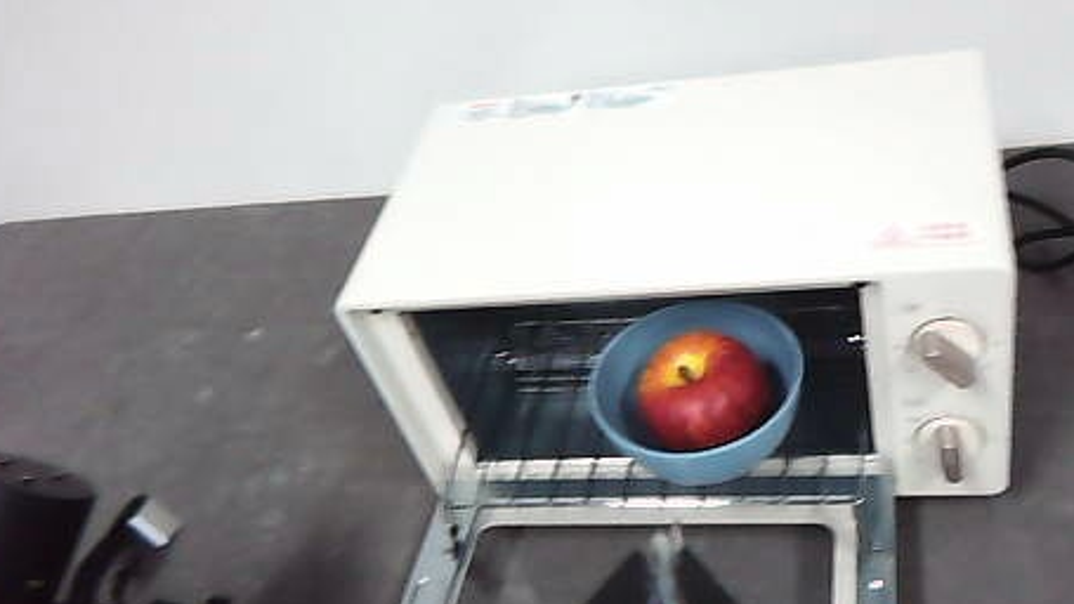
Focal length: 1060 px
Input: In the real world, how wide is the apple? Round it.
Output: 7 cm.
Input: In this picture, how far from the camera is the apple? Round it.
Output: 56 cm.
Input: What's the as-the-crow-flies distance from the apple seen at (x=702, y=390) to the blue bowl seen at (x=754, y=326)? Round it.
Output: 5 cm.
